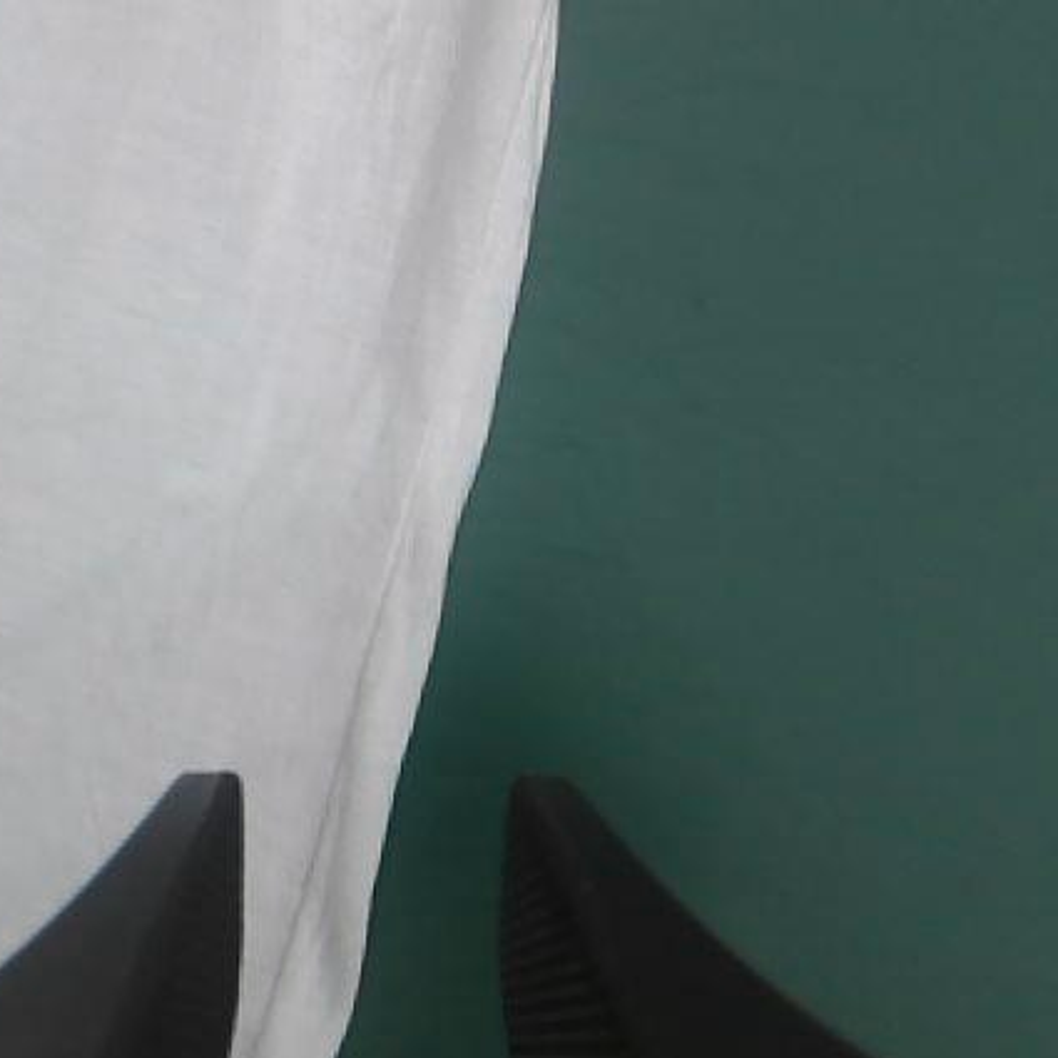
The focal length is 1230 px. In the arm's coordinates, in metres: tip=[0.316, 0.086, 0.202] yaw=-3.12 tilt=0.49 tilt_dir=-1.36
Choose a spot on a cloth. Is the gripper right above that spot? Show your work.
Cloth: at (31, 349)
Going straight down, the gripper lands at: (421, 780)
Error right in the picture ~ -0.080 m
Error up in the picture ~ 0.085 m
Picture right, in the arm's axes = (cos(yaw), sin(yaw)) = (cos(-3.12), sin(-3.12)) = (-1.000, -0.022)
Picture up, in the arm's axes = (-sin(yaw), cos(yaw)) = (0.022, -1.000)
Move = error right * picture right + error up * picture up = -0.080 * (-1.000, -0.022) + 0.085 * (0.022, -1.000) = (0.082, -0.083) m
New position = tip + move = (0.316, 0.086) + (0.082, -0.083) = (0.398, 0.003) m
Distance to move = sqrt(0.082**2 + (-0.083)**2) = 0.117 m
Lined up (within 0.02 m)? 0.117 >= 0.02, so no
